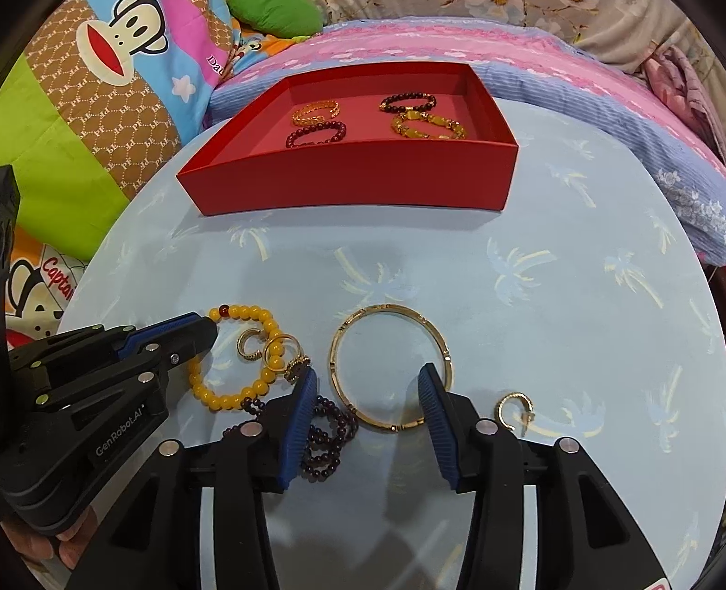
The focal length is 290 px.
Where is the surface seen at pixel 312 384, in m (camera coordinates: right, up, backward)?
(-0.021, -0.037, -0.114)

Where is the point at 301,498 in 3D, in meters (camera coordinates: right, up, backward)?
(-0.027, -0.089, -0.101)

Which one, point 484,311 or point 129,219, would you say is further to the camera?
point 129,219

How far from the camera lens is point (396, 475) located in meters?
0.10

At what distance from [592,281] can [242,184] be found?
0.24 meters

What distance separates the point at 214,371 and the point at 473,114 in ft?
1.03

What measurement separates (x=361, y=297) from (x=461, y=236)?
69 millimetres

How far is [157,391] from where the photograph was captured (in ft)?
0.27

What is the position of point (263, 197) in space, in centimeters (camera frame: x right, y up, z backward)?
(-7.2, 7.1, -19.1)

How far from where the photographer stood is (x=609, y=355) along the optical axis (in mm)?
107

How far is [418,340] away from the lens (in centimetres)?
13.2

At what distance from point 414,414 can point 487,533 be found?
0.08 meters

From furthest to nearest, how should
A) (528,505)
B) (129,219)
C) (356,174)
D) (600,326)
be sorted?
1. (129,219)
2. (356,174)
3. (600,326)
4. (528,505)

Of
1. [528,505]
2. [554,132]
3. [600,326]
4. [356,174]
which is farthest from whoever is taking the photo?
[554,132]

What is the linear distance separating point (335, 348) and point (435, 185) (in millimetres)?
110

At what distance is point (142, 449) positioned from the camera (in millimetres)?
118

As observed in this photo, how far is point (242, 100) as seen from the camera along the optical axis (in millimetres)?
393

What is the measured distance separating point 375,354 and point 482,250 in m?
0.09

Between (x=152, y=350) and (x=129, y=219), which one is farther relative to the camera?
(x=129, y=219)

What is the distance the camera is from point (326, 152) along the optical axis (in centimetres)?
15.2

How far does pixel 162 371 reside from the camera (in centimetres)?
10.0

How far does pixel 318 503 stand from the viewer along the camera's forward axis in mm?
99

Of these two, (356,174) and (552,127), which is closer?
(356,174)
